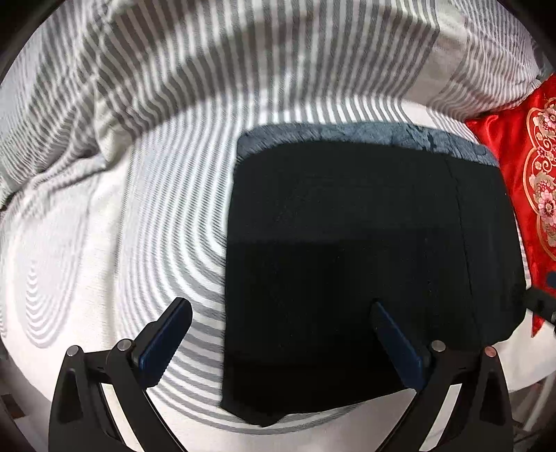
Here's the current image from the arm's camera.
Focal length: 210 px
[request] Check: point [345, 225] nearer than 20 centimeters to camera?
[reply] yes
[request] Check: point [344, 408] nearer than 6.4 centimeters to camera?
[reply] no
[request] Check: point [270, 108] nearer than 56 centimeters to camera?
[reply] yes
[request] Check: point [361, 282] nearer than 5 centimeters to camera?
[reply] no
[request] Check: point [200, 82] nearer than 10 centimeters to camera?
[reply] no
